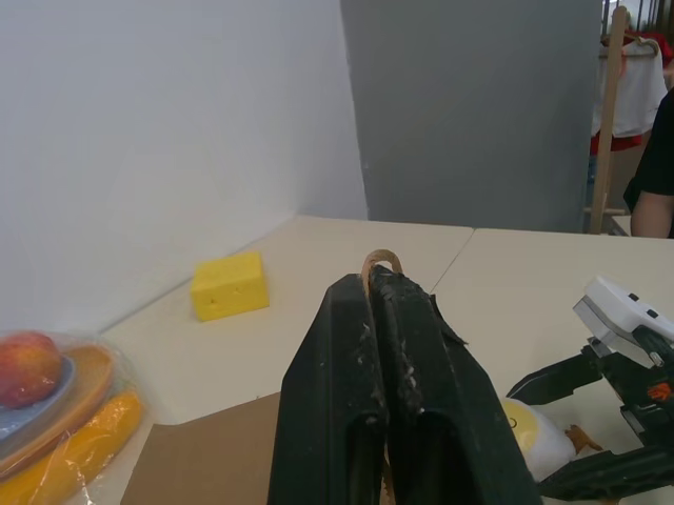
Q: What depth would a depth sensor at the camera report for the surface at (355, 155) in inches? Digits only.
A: 39.6
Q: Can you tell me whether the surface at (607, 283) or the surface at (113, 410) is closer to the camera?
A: surface at (607, 283)
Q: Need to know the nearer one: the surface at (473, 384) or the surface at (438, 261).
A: surface at (473, 384)
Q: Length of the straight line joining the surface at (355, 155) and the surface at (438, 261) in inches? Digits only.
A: 19.4
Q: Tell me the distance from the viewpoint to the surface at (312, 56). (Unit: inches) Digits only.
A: 32.7
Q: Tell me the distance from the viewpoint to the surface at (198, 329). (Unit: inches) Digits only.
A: 21.1
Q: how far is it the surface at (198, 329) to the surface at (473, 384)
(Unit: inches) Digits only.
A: 20.5
